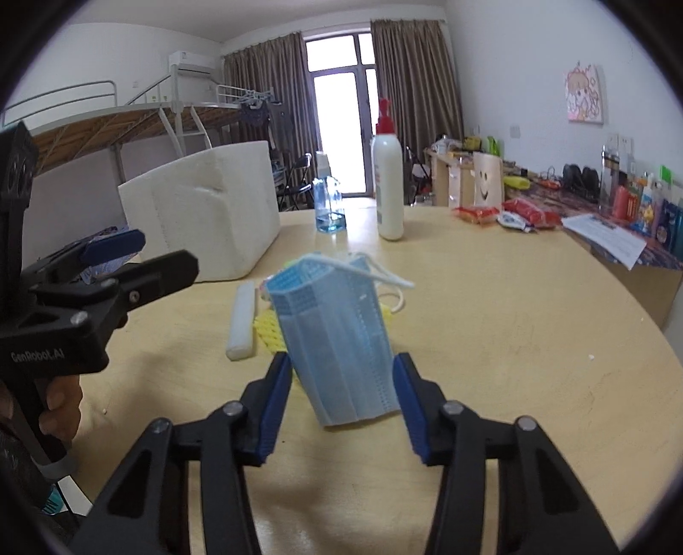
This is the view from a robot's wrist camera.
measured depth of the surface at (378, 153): 301 mm.
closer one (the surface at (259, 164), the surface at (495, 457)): The surface at (495, 457).
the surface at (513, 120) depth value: 1342 mm.
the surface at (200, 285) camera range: 305 mm.
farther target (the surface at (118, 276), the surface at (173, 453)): The surface at (118, 276).
